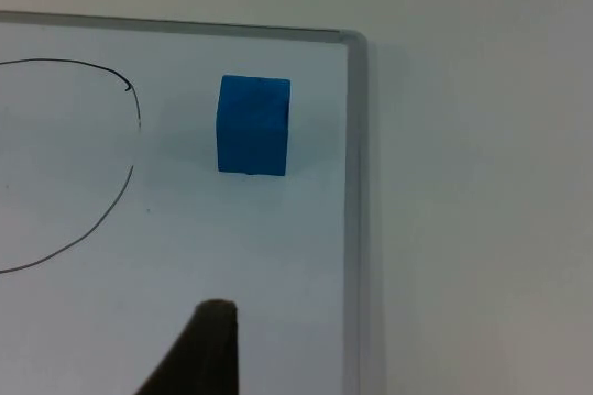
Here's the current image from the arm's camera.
Prompt: Teleop here, how wide is the blue cube so I can set the jaws?
1: 4.8 cm
2: 15.9 cm
3: 8.7 cm
Response: 1

Prompt: How far back from the lens is the blue cube?
1: 77.3 cm
2: 44.3 cm
Response: 2

Prompt: Along whichever side is longest, how long is the blue cube?
1: 3.3 cm
2: 6.8 cm
Response: 2

